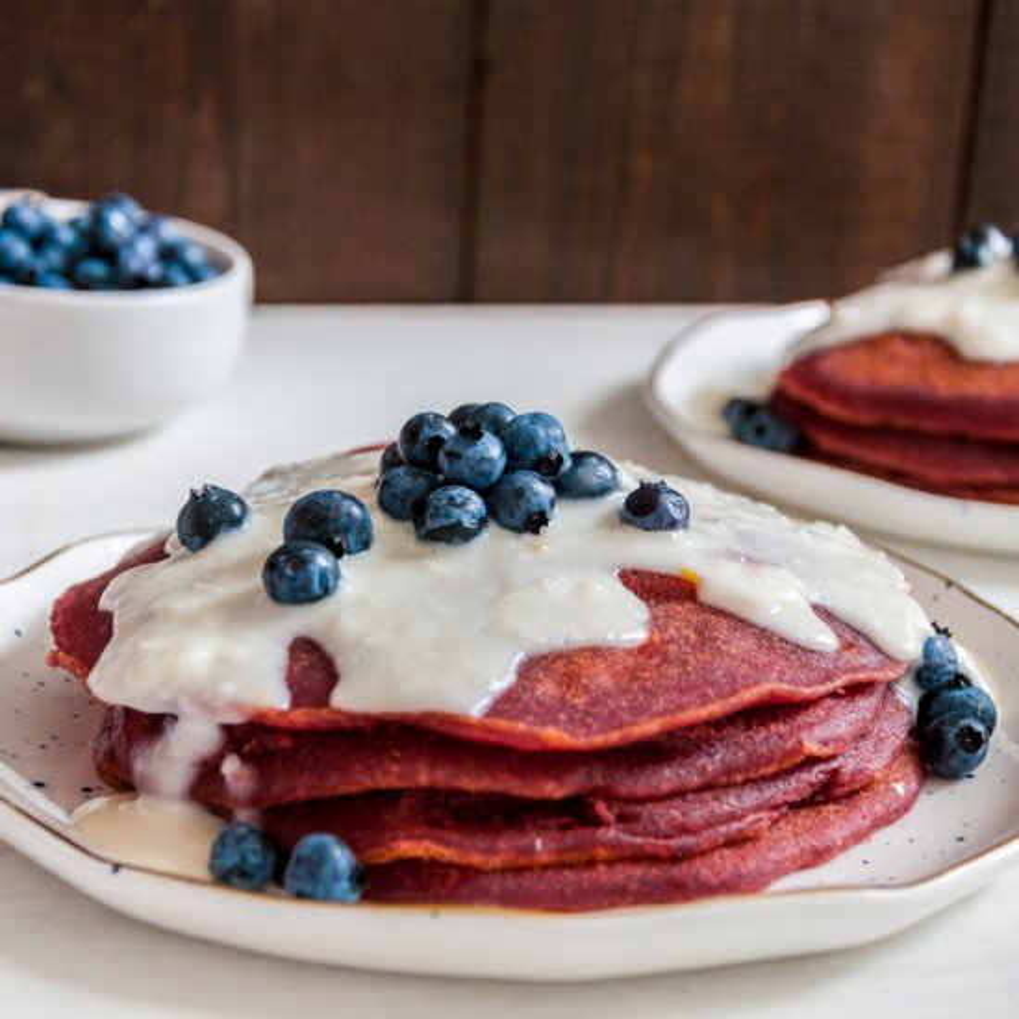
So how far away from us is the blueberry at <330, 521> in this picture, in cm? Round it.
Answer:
~48 cm
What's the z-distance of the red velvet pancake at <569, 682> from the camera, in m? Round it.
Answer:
~0.45 m
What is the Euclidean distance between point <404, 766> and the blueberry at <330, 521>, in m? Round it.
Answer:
~0.05 m
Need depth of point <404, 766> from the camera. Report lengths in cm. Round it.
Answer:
~44 cm
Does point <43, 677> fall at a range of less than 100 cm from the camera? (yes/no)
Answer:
Yes
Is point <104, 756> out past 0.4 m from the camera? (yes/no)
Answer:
Yes
